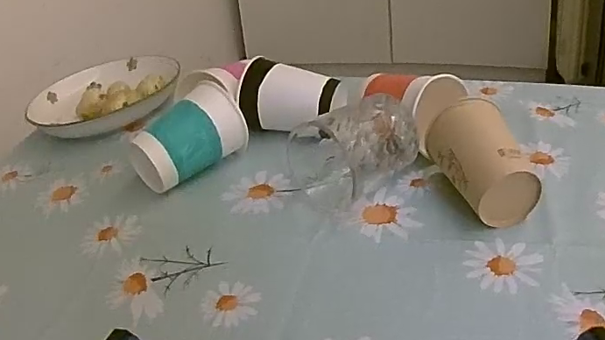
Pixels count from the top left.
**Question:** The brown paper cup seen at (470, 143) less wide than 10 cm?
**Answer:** Yes

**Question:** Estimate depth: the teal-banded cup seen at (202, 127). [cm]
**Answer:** 44.8 cm

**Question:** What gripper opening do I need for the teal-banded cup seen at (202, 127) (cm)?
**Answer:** 6.3 cm

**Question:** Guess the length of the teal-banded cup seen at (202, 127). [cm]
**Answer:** 10.7 cm

